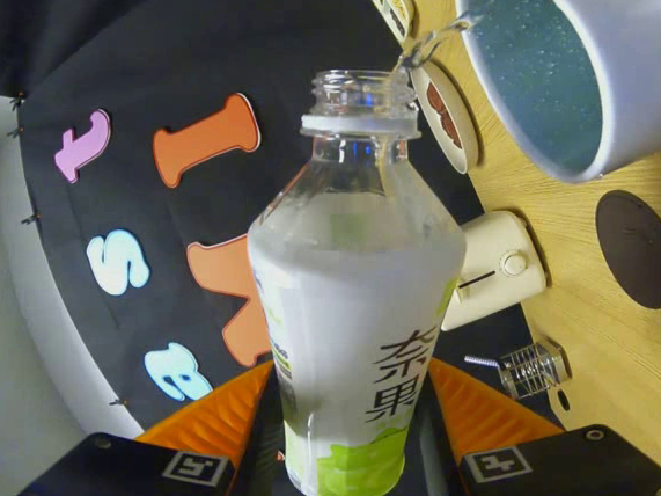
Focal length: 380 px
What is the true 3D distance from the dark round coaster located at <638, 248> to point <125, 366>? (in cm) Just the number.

128.9

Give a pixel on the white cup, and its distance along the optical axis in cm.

<640, 48>, 4.8 centimetres

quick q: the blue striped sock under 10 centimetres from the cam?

Blue striped sock not found

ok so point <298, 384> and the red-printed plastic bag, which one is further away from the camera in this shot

Not in frame

